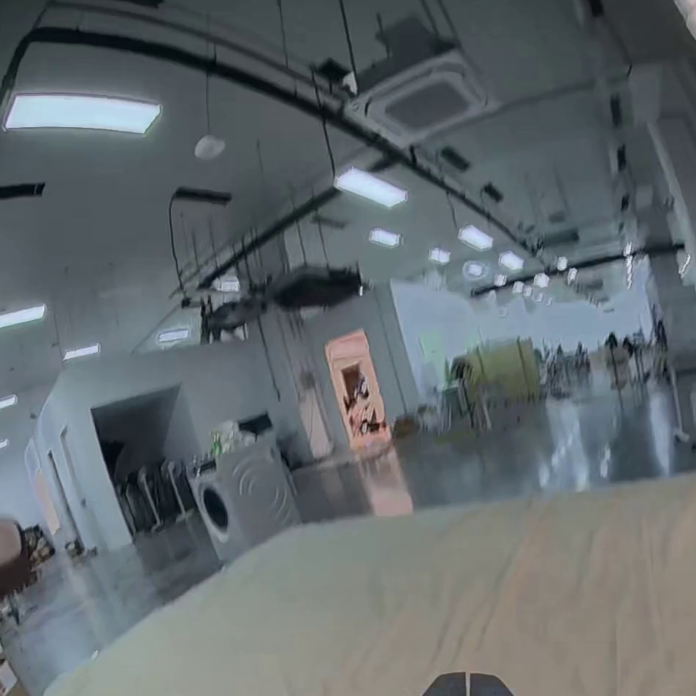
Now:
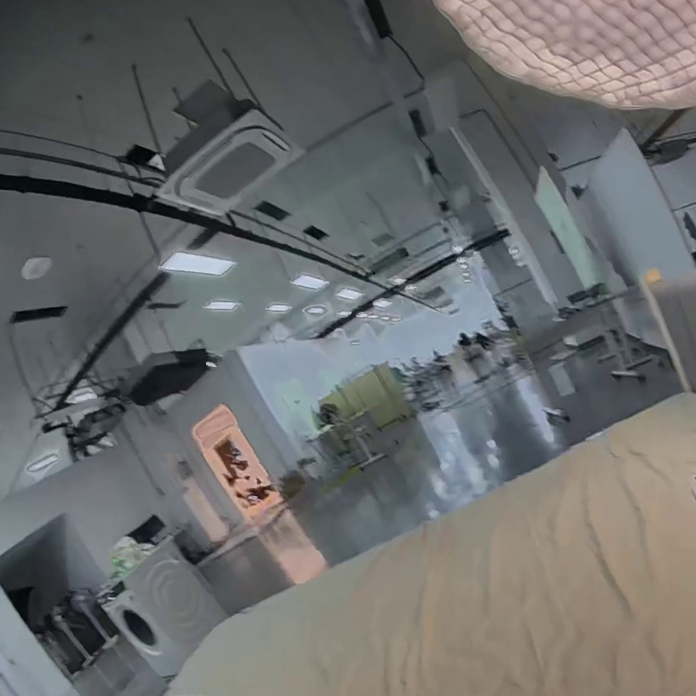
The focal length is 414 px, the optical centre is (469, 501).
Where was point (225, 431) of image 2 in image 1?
[356, 357]
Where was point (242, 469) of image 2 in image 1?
[362, 397]
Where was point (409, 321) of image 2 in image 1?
[562, 307]
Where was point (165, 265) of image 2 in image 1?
[338, 181]
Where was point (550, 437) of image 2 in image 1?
[666, 464]
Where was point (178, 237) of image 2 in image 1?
[357, 157]
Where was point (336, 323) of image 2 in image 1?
[491, 287]
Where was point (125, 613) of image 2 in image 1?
[207, 492]
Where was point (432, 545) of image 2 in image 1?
[533, 519]
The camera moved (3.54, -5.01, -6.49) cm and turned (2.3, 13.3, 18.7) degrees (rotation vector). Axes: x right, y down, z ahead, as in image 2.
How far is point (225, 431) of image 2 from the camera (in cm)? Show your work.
Same point in image 1: (356, 357)
Lens distortion: too large to triangulate
Depth by eye ≈ 718.5 cm
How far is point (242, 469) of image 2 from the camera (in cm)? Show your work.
Same point in image 1: (362, 397)
Lens distortion: too large to triangulate
Depth by eye ≈ 744.2 cm
